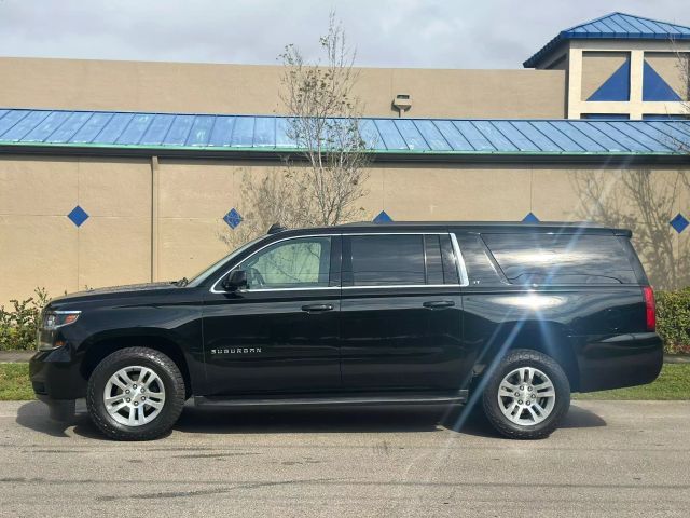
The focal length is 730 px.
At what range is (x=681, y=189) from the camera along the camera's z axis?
1477cm

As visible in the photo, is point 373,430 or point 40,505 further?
point 373,430

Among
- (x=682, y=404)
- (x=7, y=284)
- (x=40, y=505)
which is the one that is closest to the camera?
(x=40, y=505)

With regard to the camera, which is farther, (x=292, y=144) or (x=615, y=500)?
(x=292, y=144)

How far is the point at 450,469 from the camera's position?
592cm

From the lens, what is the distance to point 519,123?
56.0 feet

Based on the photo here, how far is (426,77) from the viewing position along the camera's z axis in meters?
24.9

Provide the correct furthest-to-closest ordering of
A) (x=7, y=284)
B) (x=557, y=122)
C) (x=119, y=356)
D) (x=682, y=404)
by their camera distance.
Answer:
1. (x=557, y=122)
2. (x=7, y=284)
3. (x=682, y=404)
4. (x=119, y=356)

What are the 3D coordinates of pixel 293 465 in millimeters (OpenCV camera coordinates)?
(-422, 1702, 6035)

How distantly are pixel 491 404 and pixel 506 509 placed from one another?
199 cm

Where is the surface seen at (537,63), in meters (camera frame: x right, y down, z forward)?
(8.16, -8.30, 31.05)

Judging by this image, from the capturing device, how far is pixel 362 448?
21.7 ft

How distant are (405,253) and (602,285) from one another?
1.92 meters

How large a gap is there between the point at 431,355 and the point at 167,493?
273 cm

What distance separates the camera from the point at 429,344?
6.85 m

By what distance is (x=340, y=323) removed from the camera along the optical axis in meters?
6.79

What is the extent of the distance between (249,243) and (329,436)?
203 cm

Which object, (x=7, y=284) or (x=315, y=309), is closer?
(x=315, y=309)

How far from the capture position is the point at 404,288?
6.92m

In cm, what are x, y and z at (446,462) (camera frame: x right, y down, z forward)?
(86, 171, 615)

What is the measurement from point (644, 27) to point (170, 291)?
26.4 meters

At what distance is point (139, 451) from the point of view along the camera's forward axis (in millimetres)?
6438

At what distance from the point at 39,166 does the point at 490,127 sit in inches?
375
